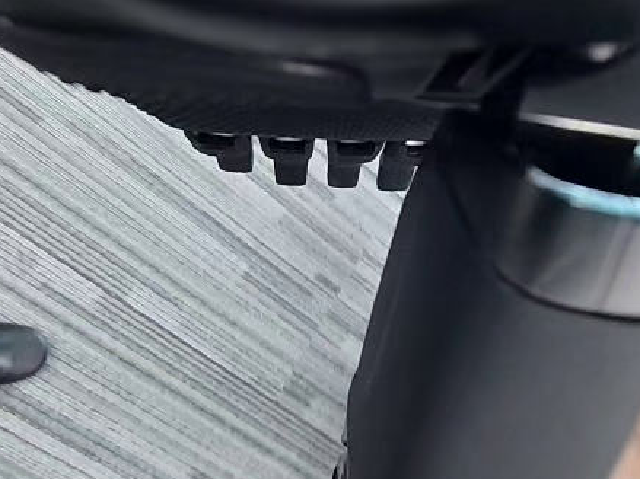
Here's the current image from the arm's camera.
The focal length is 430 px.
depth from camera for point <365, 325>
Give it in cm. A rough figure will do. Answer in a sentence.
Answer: The estimated depth of point <365, 325> from the camera is 69 centimetres.
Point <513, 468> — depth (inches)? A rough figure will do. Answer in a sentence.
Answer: The distance between the lens and point <513, 468> is 2 inches.
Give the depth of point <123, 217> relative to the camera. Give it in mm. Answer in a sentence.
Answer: From the lens, point <123, 217> is about 564 millimetres away.
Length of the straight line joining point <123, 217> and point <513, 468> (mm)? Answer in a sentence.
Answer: The distance separating point <123, 217> and point <513, 468> is roughly 586 millimetres.
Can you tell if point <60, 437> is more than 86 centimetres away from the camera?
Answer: no
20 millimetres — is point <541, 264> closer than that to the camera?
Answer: no
